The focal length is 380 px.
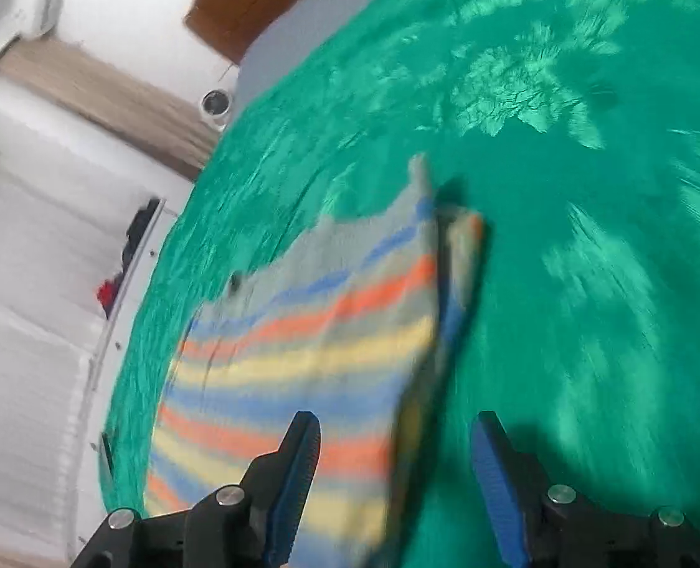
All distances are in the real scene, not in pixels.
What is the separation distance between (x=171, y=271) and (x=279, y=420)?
0.675m

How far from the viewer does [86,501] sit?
1774 mm

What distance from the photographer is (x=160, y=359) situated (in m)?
0.528

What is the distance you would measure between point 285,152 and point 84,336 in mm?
2670

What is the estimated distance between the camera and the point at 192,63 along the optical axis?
1.857m

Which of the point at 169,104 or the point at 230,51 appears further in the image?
the point at 169,104

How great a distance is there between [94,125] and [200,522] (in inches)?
107.15

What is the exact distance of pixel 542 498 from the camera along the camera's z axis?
2.53 inches

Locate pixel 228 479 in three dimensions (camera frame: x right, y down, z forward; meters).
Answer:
(-0.078, 0.118, 0.207)

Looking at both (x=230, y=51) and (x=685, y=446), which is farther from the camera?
(x=230, y=51)

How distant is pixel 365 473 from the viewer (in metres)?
0.132

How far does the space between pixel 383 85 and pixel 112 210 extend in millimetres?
2653

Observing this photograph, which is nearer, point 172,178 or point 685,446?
point 685,446

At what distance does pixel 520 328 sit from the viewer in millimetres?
118

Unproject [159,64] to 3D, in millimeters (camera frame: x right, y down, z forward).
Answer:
(-1198, -1369, 1869)

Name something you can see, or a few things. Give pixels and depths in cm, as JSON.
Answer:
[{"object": "garment", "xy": [313, 344], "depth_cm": 19.6}, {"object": "green blanket", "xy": [668, 269], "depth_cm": 8.3}]

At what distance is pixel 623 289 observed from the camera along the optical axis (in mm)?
93

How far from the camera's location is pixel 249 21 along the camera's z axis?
57.03 inches
